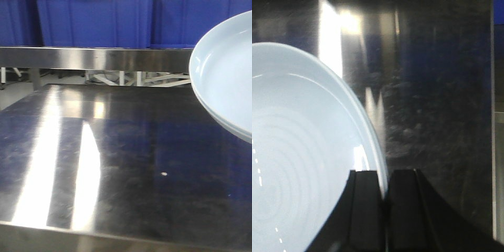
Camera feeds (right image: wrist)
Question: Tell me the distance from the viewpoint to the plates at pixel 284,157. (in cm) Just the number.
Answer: 17.2

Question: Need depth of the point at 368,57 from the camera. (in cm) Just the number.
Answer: 37.4

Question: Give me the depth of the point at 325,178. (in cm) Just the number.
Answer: 16.4

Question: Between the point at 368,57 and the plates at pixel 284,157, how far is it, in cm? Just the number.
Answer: 23.9

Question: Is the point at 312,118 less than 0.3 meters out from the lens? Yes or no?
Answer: yes

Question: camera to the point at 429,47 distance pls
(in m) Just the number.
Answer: 0.361

